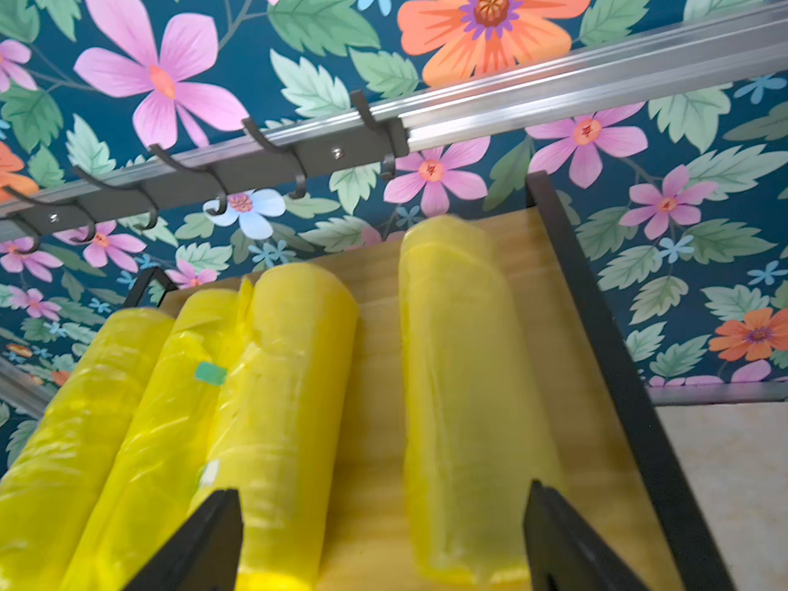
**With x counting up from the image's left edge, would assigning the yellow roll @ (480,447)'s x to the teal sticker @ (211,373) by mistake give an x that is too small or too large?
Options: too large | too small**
too large

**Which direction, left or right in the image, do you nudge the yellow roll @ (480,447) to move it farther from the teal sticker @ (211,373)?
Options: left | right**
right

